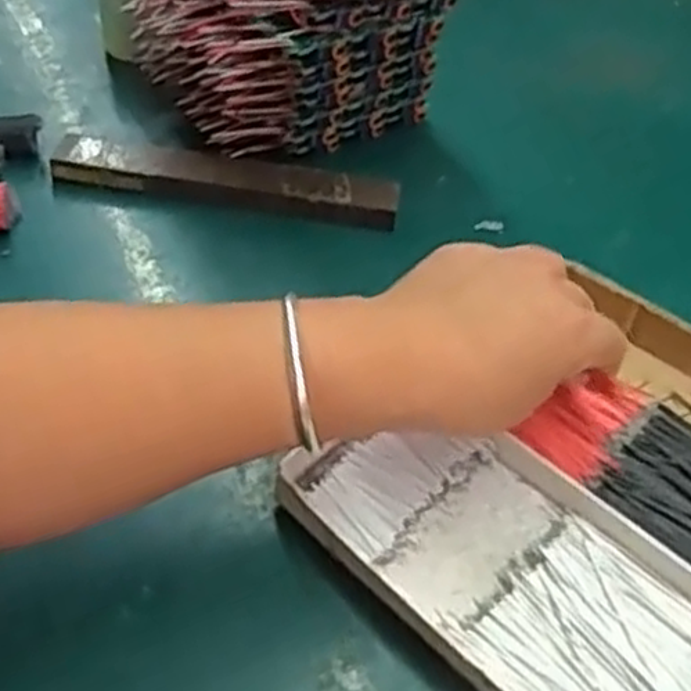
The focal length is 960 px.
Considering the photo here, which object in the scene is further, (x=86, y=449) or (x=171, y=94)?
(x=171, y=94)

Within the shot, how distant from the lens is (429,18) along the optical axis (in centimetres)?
54.6

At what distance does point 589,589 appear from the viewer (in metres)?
0.399

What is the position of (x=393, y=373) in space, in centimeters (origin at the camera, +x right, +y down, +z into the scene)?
(1.8, 0.9, 36.3)

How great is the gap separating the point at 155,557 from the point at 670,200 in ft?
1.225

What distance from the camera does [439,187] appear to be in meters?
0.579

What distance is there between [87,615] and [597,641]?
0.195 meters

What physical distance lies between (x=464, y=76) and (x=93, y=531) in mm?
405

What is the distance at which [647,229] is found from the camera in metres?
0.566

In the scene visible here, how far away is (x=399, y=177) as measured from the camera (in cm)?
58.0

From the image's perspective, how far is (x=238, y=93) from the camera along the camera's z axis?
537mm

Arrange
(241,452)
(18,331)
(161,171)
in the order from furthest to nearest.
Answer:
(161,171) → (241,452) → (18,331)

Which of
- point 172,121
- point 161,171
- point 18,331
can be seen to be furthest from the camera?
point 172,121

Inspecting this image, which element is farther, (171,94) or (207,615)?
(171,94)

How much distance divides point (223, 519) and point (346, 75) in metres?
0.266

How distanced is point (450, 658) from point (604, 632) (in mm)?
60

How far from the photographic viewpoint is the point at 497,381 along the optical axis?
0.374 meters

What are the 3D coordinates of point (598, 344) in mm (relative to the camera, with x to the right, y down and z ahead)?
(102, -2, 389)

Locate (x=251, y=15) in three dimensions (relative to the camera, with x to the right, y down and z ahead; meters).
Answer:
(-0.053, -0.184, 0.510)

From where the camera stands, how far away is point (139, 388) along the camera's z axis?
32.3 cm

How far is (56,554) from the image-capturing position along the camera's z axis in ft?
1.326

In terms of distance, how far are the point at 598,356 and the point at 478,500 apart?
0.280 feet

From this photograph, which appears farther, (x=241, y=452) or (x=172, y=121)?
(x=172, y=121)
